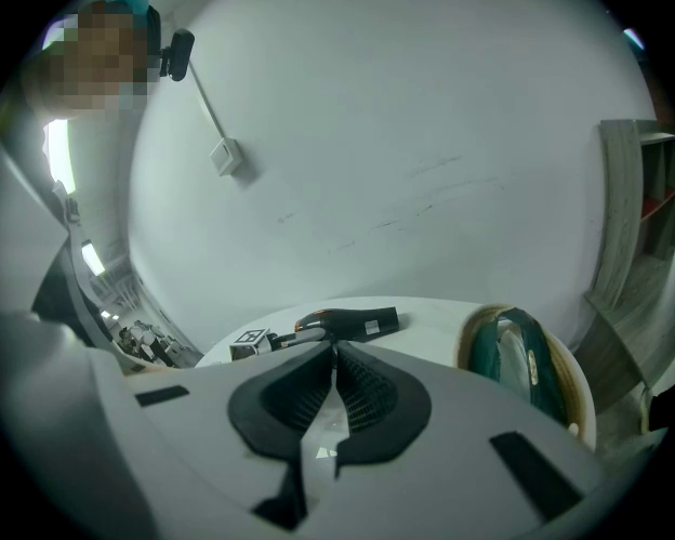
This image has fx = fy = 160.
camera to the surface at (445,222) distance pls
about 341 mm

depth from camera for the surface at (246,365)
about 69 mm

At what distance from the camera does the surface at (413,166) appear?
about 302 mm

